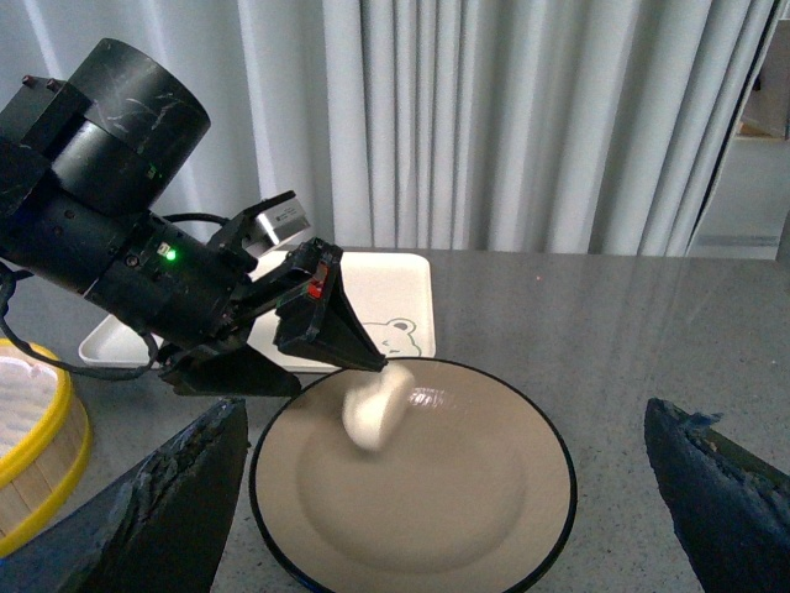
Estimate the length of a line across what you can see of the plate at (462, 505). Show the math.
Real span ~ 21.9 cm
Edges: (251, 475), (574, 475)
Span in pixels = 574 - 251 = 323 px
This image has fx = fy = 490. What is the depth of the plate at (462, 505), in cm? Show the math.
Distance = focal length * real span / span in pixels = 490 * 21.9 / 323 = 33.2 cm
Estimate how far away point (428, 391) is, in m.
0.425
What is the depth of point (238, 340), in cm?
28.3
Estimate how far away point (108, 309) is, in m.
0.253
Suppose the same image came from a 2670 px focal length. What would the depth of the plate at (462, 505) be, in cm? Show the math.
Distance = focal length * real span / span in pixels = 2670 * 21.9 / 323 = 181.0 cm
